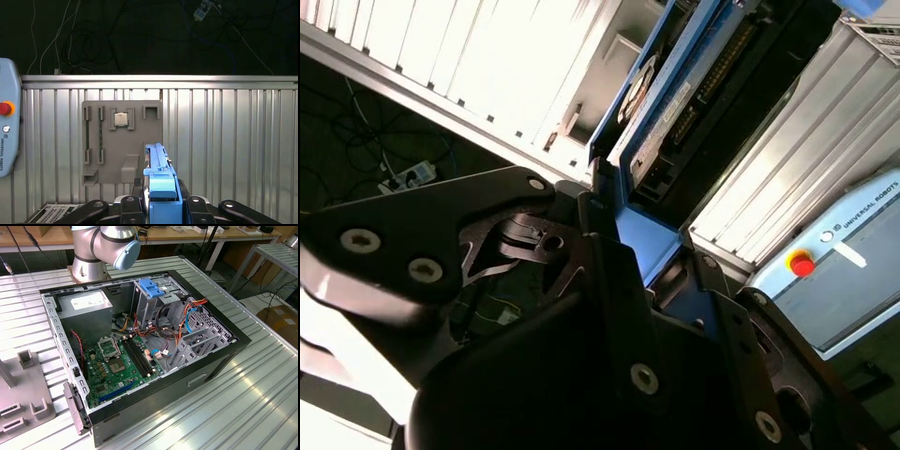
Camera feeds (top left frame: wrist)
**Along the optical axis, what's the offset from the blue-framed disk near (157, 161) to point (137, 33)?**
Point (137, 33) is farther by 1.11m.

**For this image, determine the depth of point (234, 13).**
Depth: 1.28m.

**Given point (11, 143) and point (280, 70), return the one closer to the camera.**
Point (11, 143), by the look of it.

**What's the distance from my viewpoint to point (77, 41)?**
Roughly 1.28m.

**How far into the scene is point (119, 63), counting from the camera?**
1.29m or so.

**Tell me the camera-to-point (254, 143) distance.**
It's about 0.49m away.

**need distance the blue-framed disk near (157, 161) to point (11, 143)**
About 0.44m.

